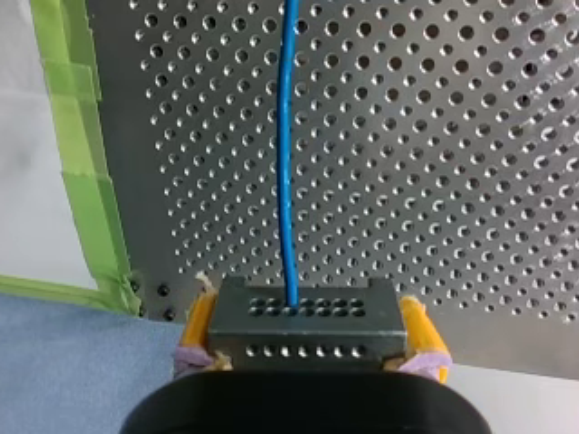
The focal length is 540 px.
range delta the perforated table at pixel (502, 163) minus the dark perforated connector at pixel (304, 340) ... 25 centimeters
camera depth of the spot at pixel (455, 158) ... 37 centimeters
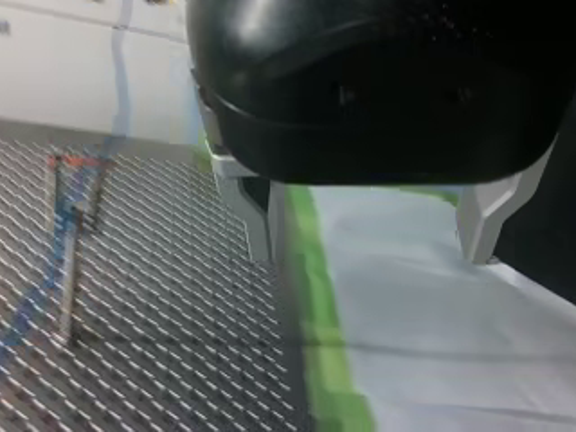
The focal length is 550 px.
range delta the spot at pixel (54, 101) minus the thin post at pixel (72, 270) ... 79 centimeters
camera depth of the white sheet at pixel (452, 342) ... 57 centimeters
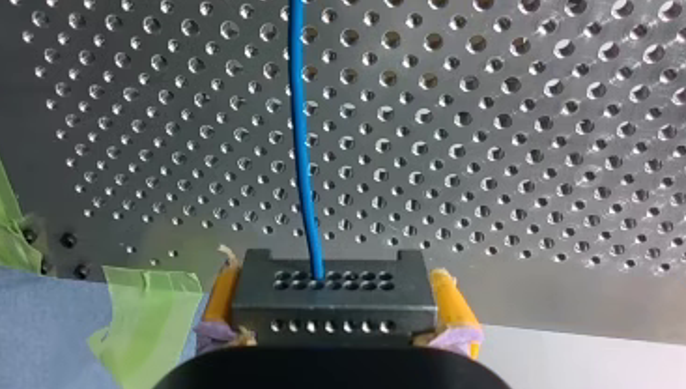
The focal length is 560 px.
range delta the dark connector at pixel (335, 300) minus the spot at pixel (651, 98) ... -17 centimeters
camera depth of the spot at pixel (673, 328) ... 37 centimeters
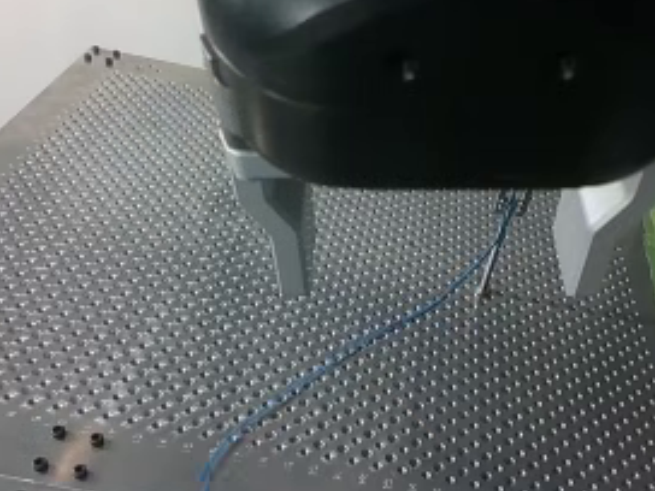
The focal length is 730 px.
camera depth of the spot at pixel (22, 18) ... 162 centimeters
